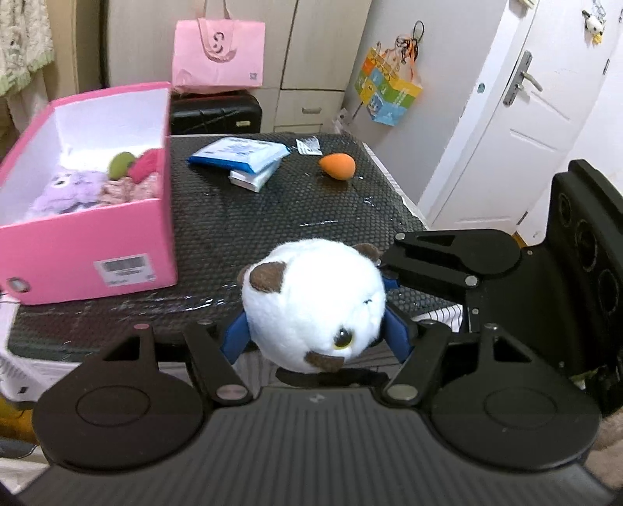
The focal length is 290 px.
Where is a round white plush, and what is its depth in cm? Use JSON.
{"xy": [312, 304], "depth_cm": 11.5}
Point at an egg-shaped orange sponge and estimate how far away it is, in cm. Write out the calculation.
Location: (338, 166)
Opposite edges: (319, 166), (356, 166)
Apparent size = 356 - 319 = 37 px
Physical size ≈ 5.5 cm
Distance = focal length * physical size / apparent size = 290 * 5.5 / 37 = 43.1 cm
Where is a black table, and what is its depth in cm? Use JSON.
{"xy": [249, 226], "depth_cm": 33.6}
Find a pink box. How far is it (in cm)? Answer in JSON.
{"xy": [129, 234], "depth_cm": 18.7}
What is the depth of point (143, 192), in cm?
27.4
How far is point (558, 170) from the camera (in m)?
1.160
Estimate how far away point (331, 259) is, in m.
0.131
